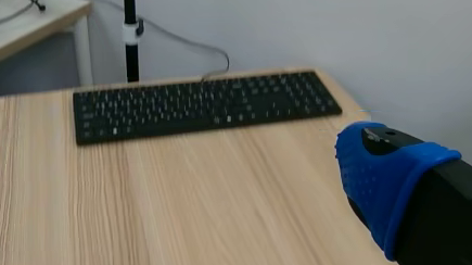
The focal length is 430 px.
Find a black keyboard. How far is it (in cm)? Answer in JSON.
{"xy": [109, 115], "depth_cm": 61.7}
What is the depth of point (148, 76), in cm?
99.0
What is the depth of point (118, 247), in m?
0.46
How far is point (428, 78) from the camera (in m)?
0.70
